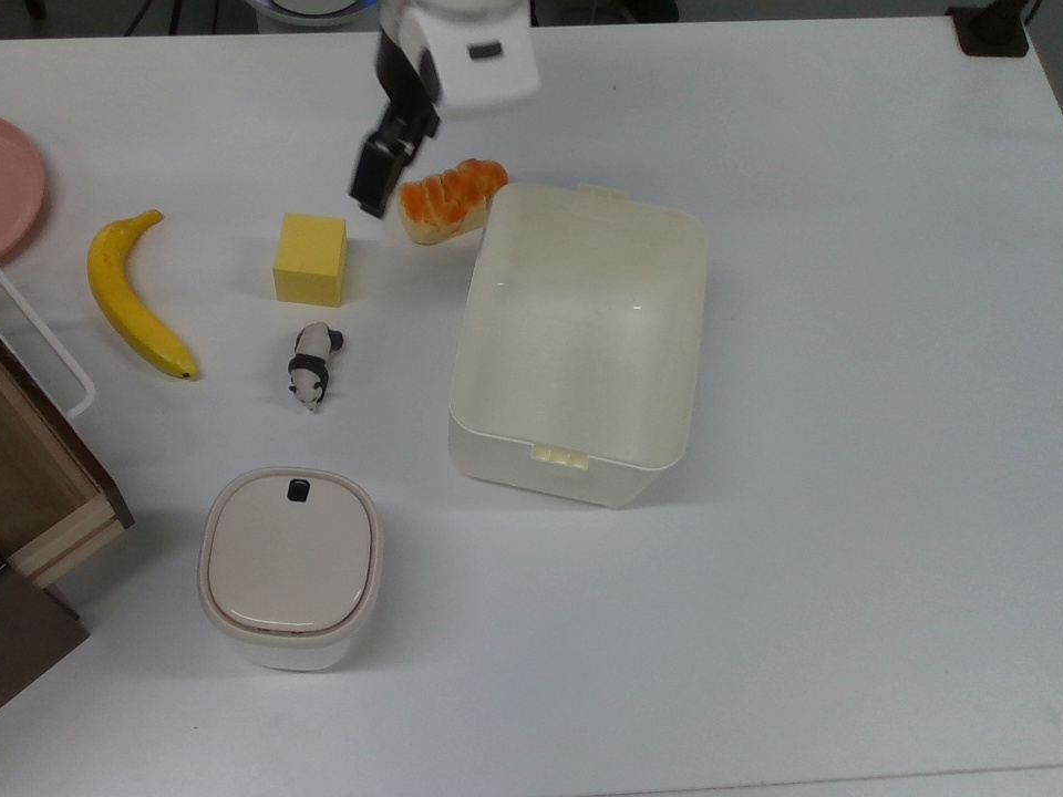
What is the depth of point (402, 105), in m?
0.67
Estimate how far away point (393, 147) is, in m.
0.67
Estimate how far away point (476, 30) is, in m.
0.58
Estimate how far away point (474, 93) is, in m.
0.58
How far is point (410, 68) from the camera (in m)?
0.64
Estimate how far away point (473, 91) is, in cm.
58.2
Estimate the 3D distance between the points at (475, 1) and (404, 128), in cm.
12.6
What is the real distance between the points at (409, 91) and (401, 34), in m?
0.05
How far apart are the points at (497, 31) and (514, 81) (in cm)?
3.1
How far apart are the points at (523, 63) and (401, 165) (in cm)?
14.6
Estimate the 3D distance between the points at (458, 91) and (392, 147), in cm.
9.7
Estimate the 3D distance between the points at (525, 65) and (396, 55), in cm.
9.1
